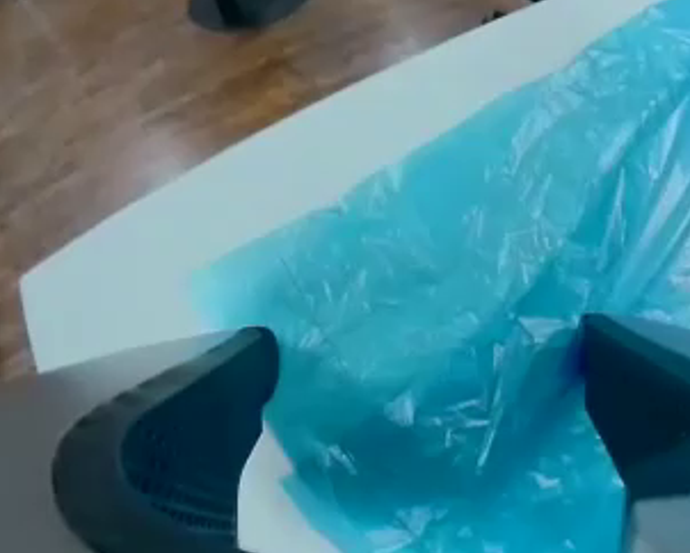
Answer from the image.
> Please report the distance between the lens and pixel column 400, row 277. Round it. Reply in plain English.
12cm.
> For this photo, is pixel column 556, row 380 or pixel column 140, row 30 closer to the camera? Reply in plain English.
Closer: pixel column 556, row 380
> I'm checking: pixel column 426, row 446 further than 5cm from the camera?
Yes.
